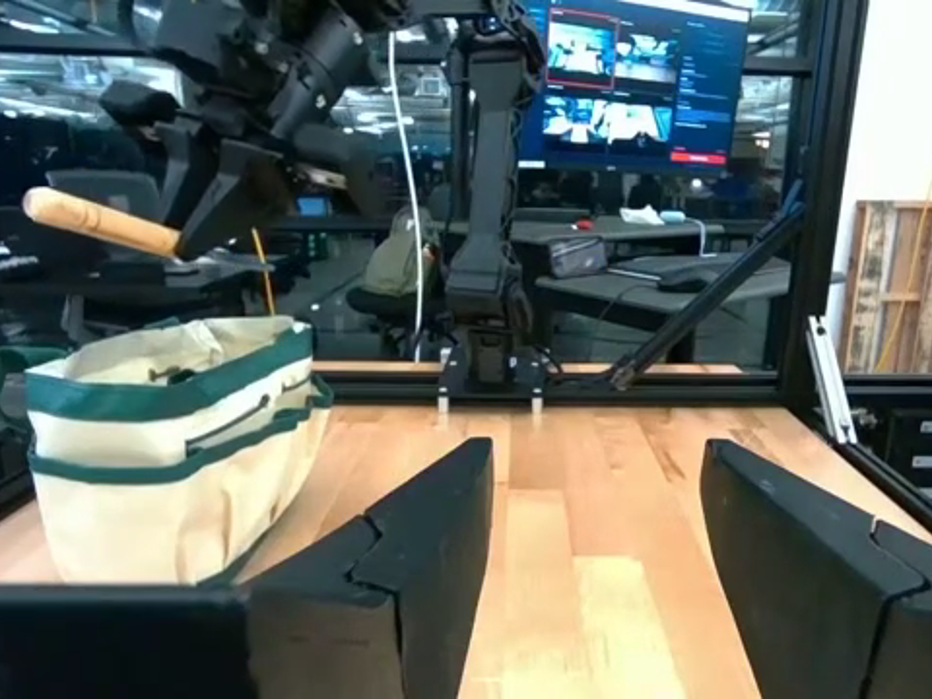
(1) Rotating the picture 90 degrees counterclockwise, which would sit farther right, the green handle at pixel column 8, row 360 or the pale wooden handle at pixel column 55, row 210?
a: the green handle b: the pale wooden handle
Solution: a: the green handle
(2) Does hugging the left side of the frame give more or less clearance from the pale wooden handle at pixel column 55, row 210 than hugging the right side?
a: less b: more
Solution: a: less
